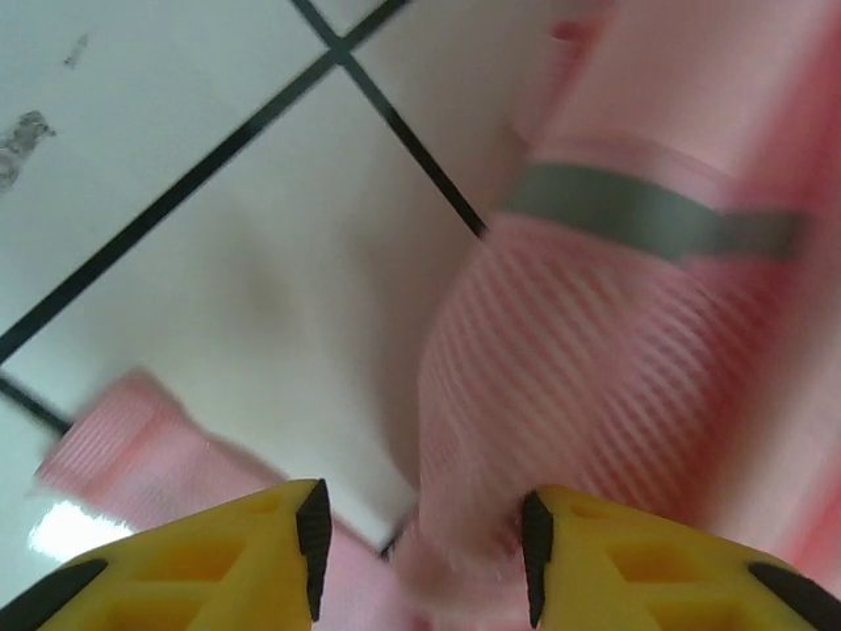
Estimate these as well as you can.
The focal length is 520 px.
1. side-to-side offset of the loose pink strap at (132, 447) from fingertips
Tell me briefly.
Looks like 6.4 centimetres left.
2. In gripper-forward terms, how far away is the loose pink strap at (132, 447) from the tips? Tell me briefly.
That'd be 2.0 centimetres.
